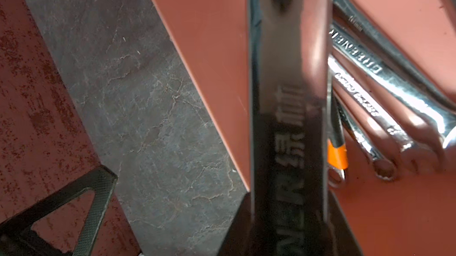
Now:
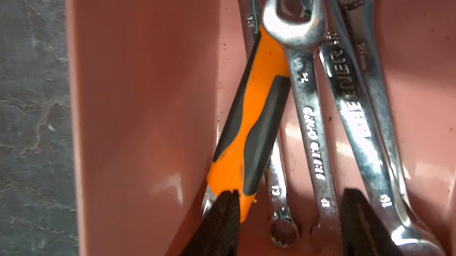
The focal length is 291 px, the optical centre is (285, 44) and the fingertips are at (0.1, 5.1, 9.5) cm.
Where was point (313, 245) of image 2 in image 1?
[411, 170]
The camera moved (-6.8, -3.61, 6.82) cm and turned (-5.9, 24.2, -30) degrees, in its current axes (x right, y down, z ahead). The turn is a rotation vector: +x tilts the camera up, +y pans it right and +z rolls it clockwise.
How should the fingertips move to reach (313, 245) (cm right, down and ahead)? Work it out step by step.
Match in image 1: (411, 170)
Lens distortion: small
With the camera's turn undone = (411, 170) rotated by (5.9, -24.2, 30) degrees = (219, 144)
Shift in y = 144 − 245 = -101 px
Pixels from centre = 144 − 44 = 100 px
Depth = (focal length × move down − pixels from centre × move ahead) / shift = (291 × (-3.61) − 100 × 6.82) / (-101) = (-1050.51 − 682) / (-101) = -1732.51 / (-101) = 17.2 cm
Right of the camera ≈ 1.7 cm
Down from the camera ≈ 11.2 cm
From the fingertips = (right, down, depth) − fingertips = (1.7, 11.2, 17.2) − (0.1, 5.1, 9.5) = (1.6, 6.1, 7.7) cm
Between the fingers? no
